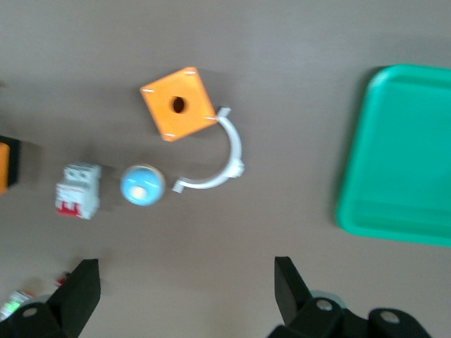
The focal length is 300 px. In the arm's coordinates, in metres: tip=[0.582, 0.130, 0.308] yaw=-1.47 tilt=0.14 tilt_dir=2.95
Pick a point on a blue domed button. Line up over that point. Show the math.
Blue domed button: at (141, 182)
Spot straight below the gripper: (205, 143)
Offset right in the image: about -0.096 m
Offset up in the image: about -0.052 m
Image right, in the arm's axes = (cos(yaw), sin(yaw)) = (cos(-1.47), sin(-1.47)) = (0.101, -0.995)
Image up, in the arm's axes = (-sin(yaw), cos(yaw)) = (0.995, 0.101)
Move = offset right * image right + offset up * image up = -0.096 * (0.101, -0.995) + (-0.052) * (0.995, 0.101) = (-0.061, 0.090) m
Goal = tip + move = (0.582, 0.130) + (-0.061, 0.090) = (0.521, 0.220) m
Distance to move = sqrt((-0.061)^2 + 0.090^2) = 0.109 m
Lined up already (within 0.02 m)? 0.109 >= 0.02, so no
